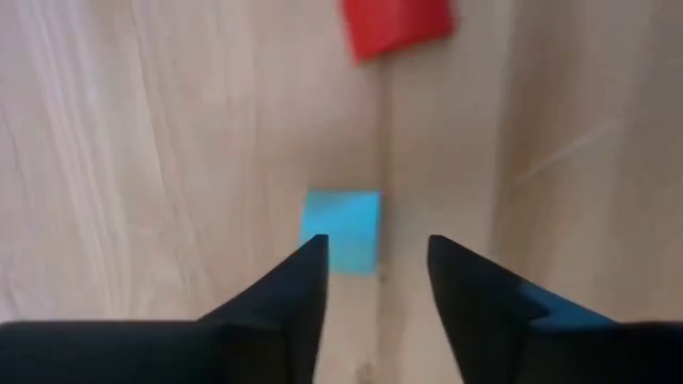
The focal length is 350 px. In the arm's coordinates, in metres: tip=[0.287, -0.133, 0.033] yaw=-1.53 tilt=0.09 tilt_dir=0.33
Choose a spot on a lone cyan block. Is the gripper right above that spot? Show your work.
Lone cyan block: pixel (342, 228)
Spot straight below the gripper: (372, 225)
Gap right in the image ≈ -0.012 m
Gap up in the image ≈ -0.001 m
Image right, in the arm's axes = (cos(yaw), sin(yaw)) = (cos(-1.53), sin(-1.53)) = (0.041, -0.999)
Image up, in the arm's axes = (-sin(yaw), cos(yaw)) = (0.999, 0.041)
Move = gap right * image right + gap up * image up = -0.012 * (0.041, -0.999) + (-0.001) * (0.999, 0.041) = (-0.001, 0.012) m
New position = tip + move = (0.287, -0.133) + (-0.001, 0.012) = (0.286, -0.121) m
Length of the move = sqrt((-0.001)^2 + 0.012^2) = 0.012 m
Lined up (within 0.02 m)? 0.012 < 0.02, so yes
